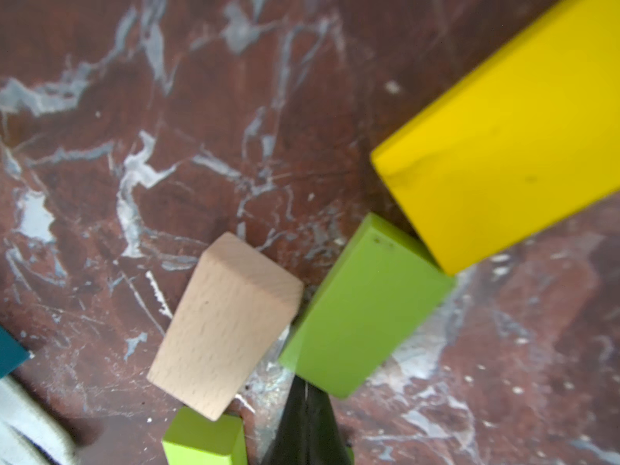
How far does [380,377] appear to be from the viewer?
9.2cm

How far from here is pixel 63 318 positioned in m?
0.110

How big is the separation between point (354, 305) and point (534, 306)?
2.01 inches

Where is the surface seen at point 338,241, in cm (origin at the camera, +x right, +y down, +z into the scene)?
(0.8, 0.2, 7.6)

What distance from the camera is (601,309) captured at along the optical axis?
0.230ft

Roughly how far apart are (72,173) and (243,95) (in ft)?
0.209

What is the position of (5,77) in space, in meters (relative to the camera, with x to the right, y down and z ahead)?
(-0.089, -0.042, 0.075)

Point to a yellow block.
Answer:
[526,140]

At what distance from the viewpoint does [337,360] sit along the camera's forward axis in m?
0.075

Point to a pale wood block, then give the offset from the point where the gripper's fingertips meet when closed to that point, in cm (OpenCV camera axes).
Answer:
[223,322], offset (-2.4, -2.7, -2.0)

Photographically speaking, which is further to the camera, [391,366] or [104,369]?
[104,369]

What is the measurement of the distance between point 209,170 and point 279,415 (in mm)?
96

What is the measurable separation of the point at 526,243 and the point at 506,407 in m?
0.056

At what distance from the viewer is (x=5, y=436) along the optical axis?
0.152 meters

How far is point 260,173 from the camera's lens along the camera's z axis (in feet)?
0.237

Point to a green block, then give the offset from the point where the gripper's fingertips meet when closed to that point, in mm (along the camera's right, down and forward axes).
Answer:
(361, 310), offset (14, -32, -28)

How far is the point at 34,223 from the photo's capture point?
0.093m

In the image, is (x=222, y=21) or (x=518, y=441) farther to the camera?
(x=518, y=441)

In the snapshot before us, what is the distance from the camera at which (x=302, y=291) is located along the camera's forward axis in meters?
0.079
